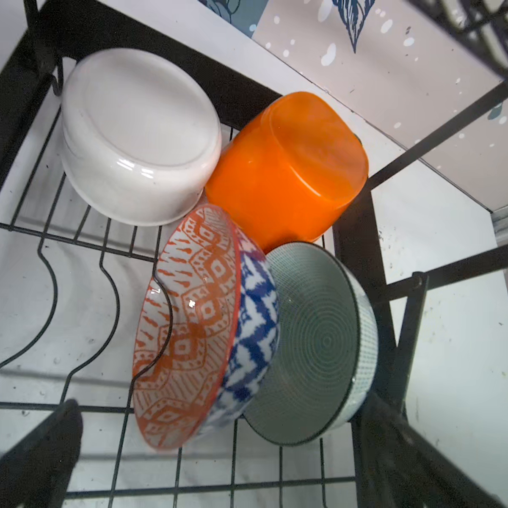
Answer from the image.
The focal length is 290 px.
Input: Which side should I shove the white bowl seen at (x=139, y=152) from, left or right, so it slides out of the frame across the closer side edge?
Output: Right
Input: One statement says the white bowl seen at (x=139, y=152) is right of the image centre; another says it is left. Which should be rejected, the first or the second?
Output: The first
